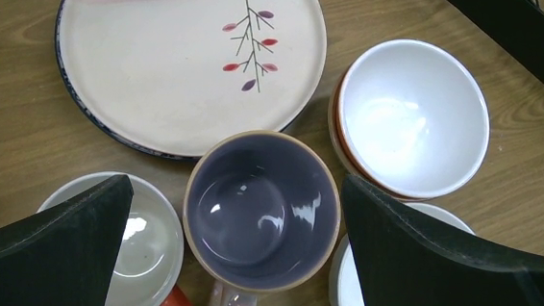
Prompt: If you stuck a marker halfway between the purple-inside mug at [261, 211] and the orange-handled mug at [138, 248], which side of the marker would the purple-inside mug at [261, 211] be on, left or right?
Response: Right.

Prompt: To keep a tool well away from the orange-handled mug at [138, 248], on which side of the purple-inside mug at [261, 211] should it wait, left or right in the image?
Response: Right.

